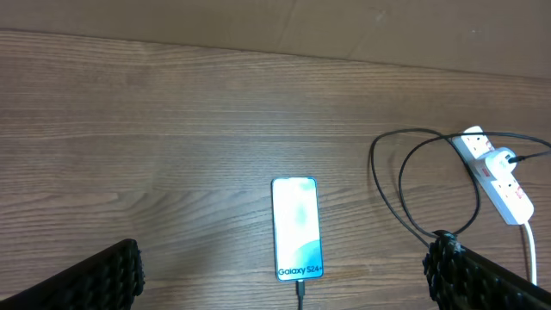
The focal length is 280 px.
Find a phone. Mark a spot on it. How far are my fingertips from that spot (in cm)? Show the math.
Where the fingertips would meet: at (273, 254), depth ~ 9.5 cm
Phone: at (299, 258), depth ~ 43.5 cm
Ahead = object depth - fingertip depth = 43.5 - 9.5 = 34.0 cm
Right of the fingertips ~ 3.7 cm
Down from the fingertips ~ 12.7 cm
Straight-line distance = sqrt(ahead**2 + right**2 + down**2) = sqrt(34.0**2 + 3.7**2 + 12.7**2) = 36.5 cm
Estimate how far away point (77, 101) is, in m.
0.421
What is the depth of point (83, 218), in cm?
38.7
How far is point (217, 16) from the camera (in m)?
0.425
